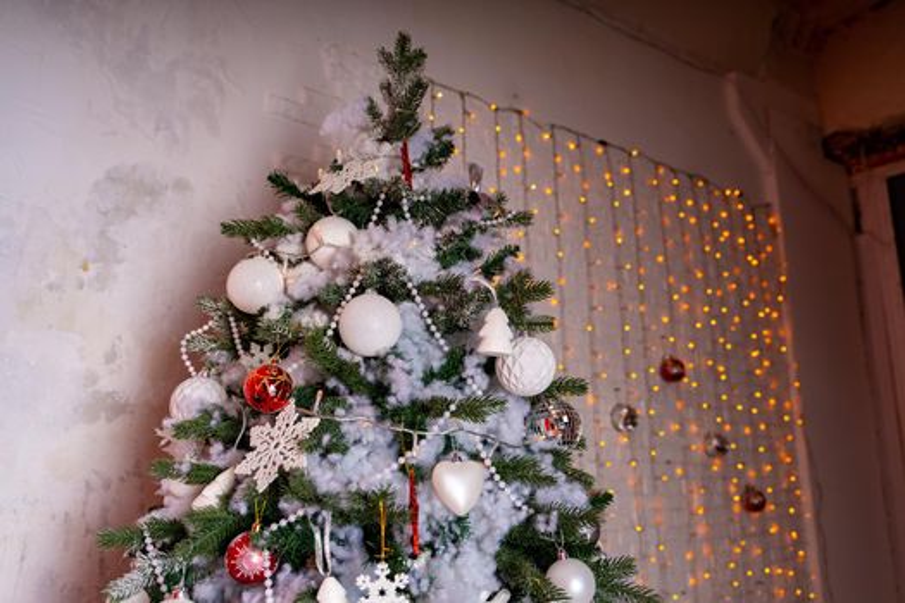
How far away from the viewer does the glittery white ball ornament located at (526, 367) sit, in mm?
Estimated at 1474 millimeters.
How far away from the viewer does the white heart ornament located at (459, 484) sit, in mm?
Estimated at 1360 millimeters.
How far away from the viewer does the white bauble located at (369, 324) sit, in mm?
Estimated at 1420 millimeters.
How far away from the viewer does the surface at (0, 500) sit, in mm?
Estimated at 1701 millimeters.
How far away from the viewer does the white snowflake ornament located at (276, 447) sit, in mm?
Estimated at 1403 millimeters.
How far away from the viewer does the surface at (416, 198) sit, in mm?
Estimated at 1567 millimeters.
